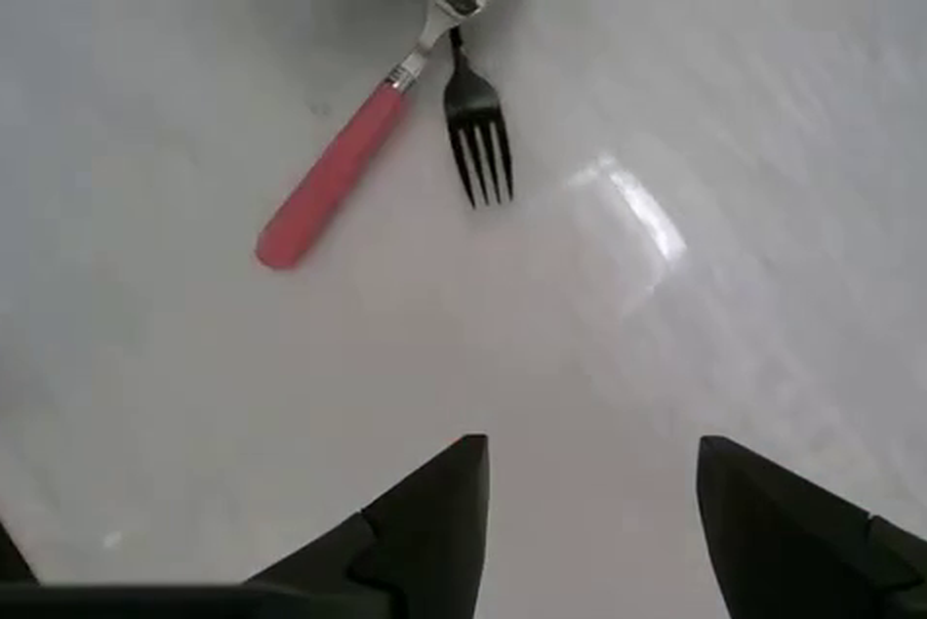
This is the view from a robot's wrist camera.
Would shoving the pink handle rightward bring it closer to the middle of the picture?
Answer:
yes
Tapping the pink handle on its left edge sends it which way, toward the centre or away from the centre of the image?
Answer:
toward the centre
